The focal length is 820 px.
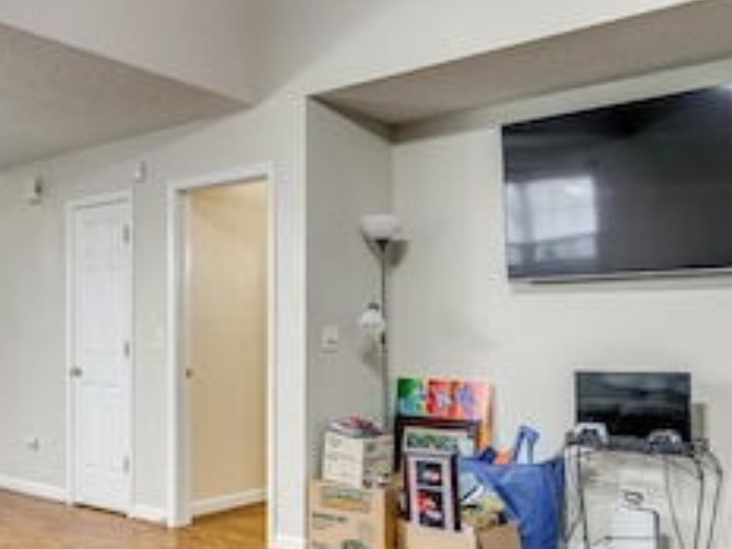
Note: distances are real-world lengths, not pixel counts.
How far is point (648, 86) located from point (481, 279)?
51.6 inches

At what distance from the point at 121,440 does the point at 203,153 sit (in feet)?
6.43

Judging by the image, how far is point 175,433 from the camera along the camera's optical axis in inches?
197

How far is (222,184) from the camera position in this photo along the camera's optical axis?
496cm

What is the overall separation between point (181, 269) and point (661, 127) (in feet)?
9.23

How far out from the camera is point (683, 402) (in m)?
3.92

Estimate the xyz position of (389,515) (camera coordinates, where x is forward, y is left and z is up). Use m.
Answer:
(4.15, -0.11, -1.25)

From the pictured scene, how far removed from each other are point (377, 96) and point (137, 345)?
2.19m

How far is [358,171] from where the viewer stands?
4.90 m

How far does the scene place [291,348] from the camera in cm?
452

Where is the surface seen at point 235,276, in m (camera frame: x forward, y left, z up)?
(5.69, 0.93, -0.02)

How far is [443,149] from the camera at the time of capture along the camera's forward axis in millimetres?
4980

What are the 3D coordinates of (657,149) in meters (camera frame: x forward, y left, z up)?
(4.07, -1.37, 0.58)

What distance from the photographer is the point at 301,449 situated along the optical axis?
4.46 meters

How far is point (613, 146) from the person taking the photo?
419cm

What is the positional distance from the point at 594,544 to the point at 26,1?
382 centimetres

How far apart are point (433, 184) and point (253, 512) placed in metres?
2.52

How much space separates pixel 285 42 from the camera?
15.5ft
